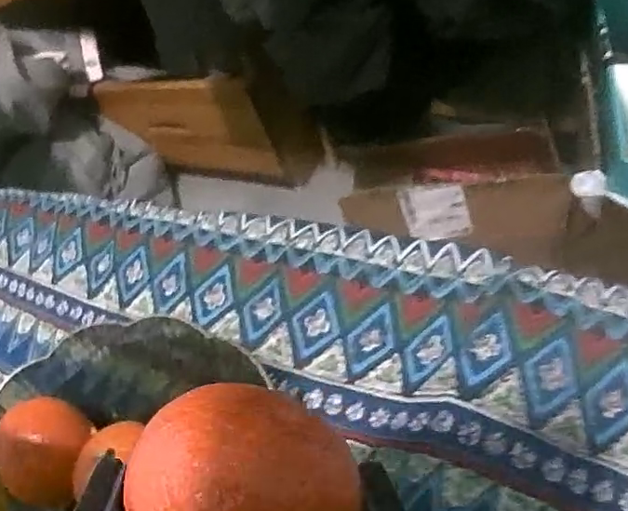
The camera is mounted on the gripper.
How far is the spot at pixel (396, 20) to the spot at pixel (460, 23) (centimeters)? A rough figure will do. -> It comes to 6cm.
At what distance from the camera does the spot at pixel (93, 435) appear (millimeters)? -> About 276mm.
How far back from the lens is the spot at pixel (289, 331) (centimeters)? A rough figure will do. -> I'd say 33cm.
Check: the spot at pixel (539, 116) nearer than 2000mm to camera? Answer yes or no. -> yes
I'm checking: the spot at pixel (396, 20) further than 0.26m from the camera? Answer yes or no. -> yes
